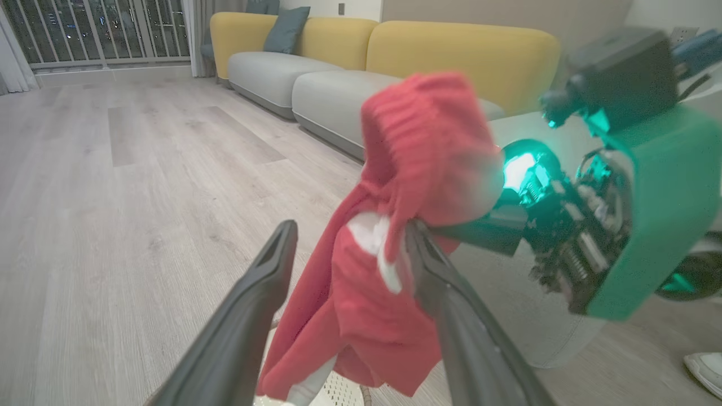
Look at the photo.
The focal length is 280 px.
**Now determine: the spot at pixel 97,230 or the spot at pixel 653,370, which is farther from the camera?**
The spot at pixel 97,230

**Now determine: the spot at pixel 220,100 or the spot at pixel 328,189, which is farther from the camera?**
The spot at pixel 220,100

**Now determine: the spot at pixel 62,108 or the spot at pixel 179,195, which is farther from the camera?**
The spot at pixel 62,108

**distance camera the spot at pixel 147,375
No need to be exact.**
0.54m

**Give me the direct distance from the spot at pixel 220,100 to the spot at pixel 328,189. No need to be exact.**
1.90m

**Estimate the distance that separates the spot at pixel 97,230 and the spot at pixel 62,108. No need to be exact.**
2.03m

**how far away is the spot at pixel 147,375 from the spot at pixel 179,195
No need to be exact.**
0.75m

